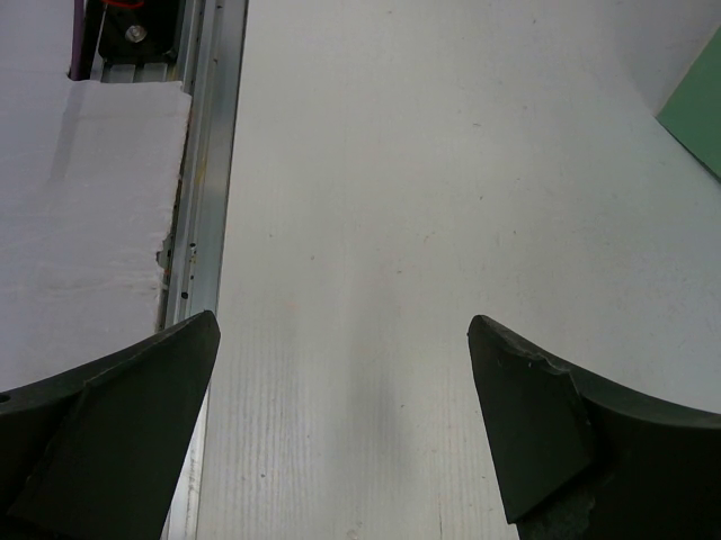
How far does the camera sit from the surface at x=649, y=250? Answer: 12.9 inches
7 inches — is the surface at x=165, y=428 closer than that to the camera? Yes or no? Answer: Yes
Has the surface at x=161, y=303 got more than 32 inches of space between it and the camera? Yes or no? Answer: No
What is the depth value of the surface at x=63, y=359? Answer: 12.4 inches
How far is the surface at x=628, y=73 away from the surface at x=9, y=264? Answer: 21.1 inches
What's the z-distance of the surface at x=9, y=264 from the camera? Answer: 13.6 inches
